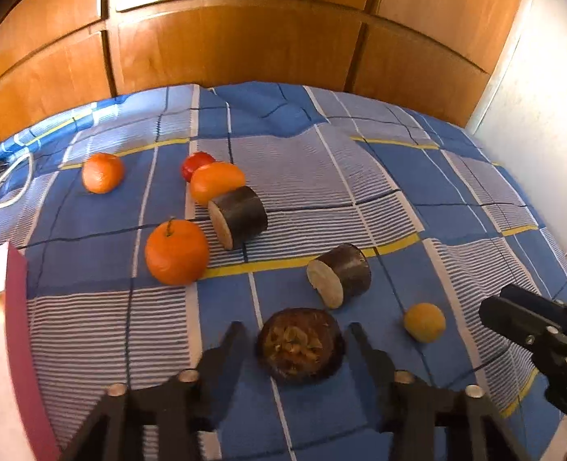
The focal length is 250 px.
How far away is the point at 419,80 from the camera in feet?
1.258

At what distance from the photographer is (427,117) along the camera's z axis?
378 millimetres

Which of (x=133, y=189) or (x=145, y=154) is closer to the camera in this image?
(x=133, y=189)

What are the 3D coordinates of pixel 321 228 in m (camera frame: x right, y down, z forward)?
(0.028, -0.002, 0.182)

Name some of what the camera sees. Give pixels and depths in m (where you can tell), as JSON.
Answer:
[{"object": "white cord", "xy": [31, 170]}, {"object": "pink-sided box", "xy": [17, 324]}, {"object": "blue checked bedsheet", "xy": [378, 173], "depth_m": 0.210}, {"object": "white wall", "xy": [562, 120]}, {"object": "wooden wardrobe", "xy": [235, 47]}, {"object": "small yellow fruit", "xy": [424, 321], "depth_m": 0.122}]

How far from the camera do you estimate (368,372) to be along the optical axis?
0.074 metres

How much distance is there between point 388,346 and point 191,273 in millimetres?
123

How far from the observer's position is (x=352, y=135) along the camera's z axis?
0.278m

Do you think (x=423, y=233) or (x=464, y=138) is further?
(x=464, y=138)

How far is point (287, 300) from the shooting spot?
0.143 m

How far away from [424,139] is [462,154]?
8.6 cm

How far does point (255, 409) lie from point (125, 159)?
24.6 cm

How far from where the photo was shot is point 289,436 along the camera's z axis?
91 millimetres

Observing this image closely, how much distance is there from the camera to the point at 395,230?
181mm

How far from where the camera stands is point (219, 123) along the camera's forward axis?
0.248 m

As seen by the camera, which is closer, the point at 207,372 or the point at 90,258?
the point at 207,372

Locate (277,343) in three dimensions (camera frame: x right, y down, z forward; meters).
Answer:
(-0.003, 0.052, 0.108)

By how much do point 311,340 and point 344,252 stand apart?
5.3 cm
